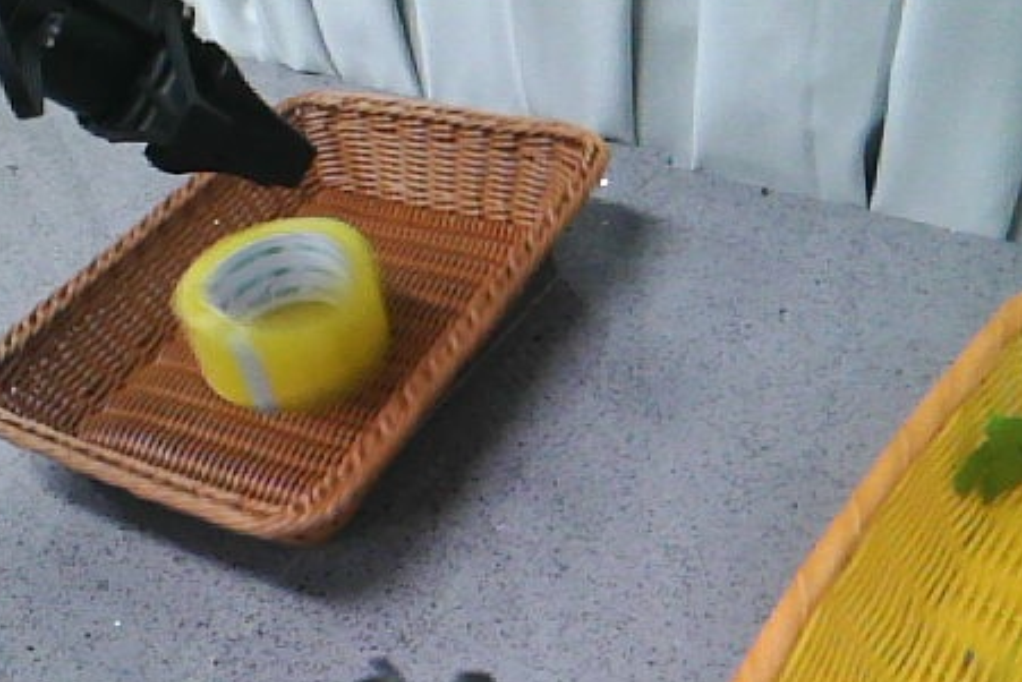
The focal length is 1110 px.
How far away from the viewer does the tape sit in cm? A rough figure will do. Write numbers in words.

Sixty-one centimetres.

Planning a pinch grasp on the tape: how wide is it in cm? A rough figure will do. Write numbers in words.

Eleven centimetres.

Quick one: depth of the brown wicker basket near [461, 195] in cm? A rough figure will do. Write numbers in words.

Seventy-one centimetres.

